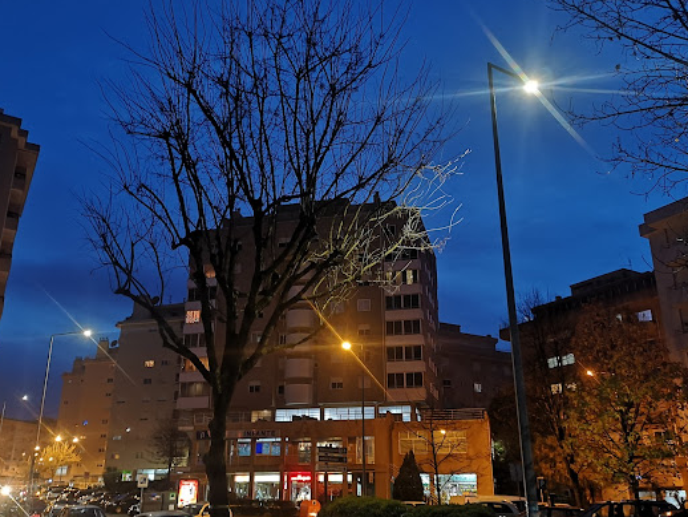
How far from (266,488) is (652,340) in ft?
115

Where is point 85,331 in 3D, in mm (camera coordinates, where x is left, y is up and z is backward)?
(13814, -3907, -31091)

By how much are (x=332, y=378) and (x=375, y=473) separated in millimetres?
15489

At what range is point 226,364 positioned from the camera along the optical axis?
1137 centimetres

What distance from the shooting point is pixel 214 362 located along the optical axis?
1185 centimetres

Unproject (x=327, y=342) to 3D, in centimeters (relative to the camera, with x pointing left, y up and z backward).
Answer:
(179, -891, -6261)

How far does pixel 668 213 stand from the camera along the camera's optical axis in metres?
37.2

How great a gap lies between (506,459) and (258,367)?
27072 mm

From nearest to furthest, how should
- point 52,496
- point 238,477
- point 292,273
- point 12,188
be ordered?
1. point 292,273
2. point 12,188
3. point 238,477
4. point 52,496

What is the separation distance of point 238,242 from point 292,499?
4402 centimetres

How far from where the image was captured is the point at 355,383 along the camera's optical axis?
60371 mm

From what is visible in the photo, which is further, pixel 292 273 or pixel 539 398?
pixel 539 398

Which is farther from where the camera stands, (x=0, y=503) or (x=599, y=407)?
(x=0, y=503)

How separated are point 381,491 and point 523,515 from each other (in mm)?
26156

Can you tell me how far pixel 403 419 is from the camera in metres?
55.1

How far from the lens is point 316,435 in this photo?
51.0m

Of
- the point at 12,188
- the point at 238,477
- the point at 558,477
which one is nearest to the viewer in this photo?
the point at 558,477

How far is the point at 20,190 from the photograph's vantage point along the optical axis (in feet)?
148

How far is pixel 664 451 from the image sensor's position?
2169 centimetres

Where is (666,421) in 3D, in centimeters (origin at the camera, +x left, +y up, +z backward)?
(-1252, -637, -2321)

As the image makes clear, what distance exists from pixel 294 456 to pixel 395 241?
43725mm

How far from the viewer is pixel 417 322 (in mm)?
60568

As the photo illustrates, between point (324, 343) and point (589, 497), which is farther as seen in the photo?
point (324, 343)
